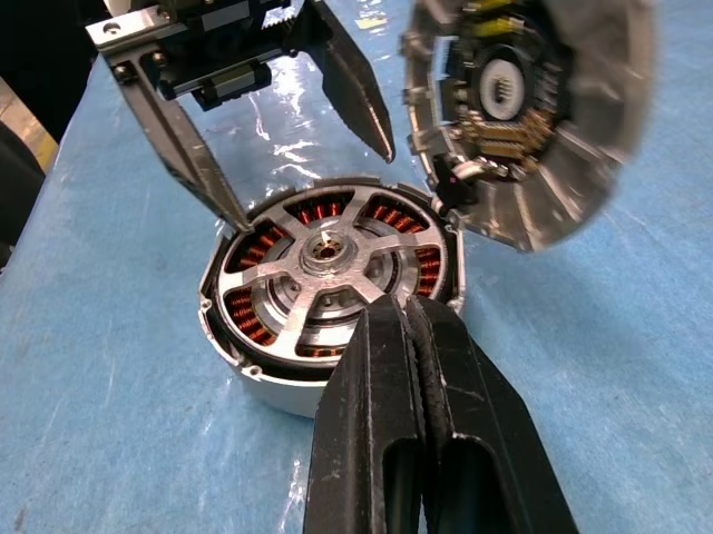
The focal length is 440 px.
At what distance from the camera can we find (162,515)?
0.142 m

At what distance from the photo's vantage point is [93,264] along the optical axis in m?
0.240

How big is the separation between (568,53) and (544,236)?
0.046 meters

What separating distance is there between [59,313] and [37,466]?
81 mm

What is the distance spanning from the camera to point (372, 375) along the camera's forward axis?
0.068 meters

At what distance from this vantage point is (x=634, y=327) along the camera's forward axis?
150 millimetres

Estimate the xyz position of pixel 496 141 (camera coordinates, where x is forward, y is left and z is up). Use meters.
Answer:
(0.129, -0.043, 0.038)

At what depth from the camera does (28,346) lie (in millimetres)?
208

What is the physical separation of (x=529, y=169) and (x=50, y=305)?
235 mm

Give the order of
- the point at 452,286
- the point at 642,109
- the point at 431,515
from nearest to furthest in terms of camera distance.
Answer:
the point at 431,515
the point at 642,109
the point at 452,286

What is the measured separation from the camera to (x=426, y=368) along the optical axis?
71mm

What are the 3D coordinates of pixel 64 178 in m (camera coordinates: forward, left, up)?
(0.318, 0.210, 0.066)

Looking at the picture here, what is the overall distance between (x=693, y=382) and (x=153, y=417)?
0.613ft

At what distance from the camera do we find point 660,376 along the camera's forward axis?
13.8 centimetres

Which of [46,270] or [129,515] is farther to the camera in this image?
[46,270]

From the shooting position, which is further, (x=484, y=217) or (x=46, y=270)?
(x=46, y=270)

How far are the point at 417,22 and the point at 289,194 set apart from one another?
77 millimetres

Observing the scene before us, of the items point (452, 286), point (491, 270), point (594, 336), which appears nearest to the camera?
point (452, 286)

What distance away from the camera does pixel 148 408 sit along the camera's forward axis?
170 mm

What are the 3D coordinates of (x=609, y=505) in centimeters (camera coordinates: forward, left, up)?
(11.9, -7.2, -6.5)

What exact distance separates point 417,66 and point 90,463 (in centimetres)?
18.1

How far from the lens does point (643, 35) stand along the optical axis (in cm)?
8.5

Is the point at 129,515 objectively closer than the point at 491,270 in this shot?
Yes
